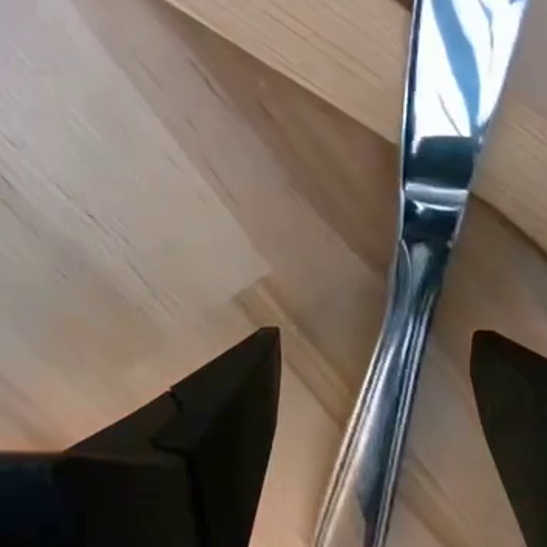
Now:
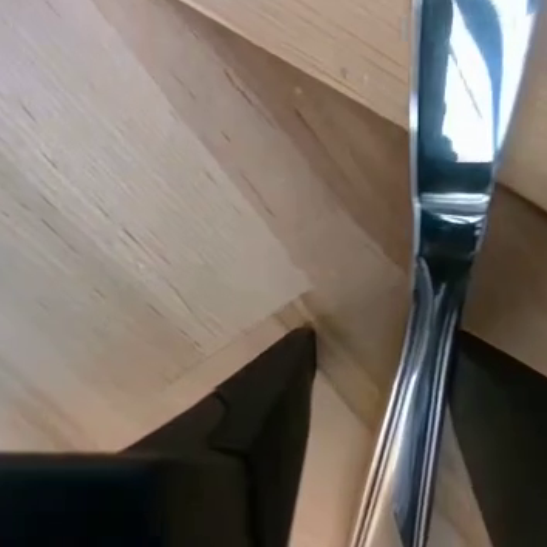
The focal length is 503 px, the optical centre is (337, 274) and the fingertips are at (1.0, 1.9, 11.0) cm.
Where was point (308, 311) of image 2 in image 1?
[268, 294]
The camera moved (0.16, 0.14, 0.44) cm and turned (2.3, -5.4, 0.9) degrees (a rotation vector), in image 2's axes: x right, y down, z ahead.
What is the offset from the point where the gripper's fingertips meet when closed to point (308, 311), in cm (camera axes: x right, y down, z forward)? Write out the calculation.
Match in image 1: (268, 294)
Lens distortion: small
Without the rotation = (268, 294) rotated by (-2.3, 5.4, -0.9) degrees = (316, 315)
Disparity in x = 316 - 308 = 8 px, too small to triangulate
Estimated depth ≈ 9.1 cm
Right of the camera = (x - centre x) × depth / focal length = (308 - 337) × 9.1 / 503 = -0.5 cm
Down from the camera = (y - centre y) × depth / focal length = (311 - 274) × 9.1 / 503 = 0.7 cm
Offset = (right, down, depth) - fingertips = (-0.5, 0.7, 9.1) - (1.0, 1.9, 11.0) = (-1.5, -1.2, -1.9) cm
Between the fingers? no
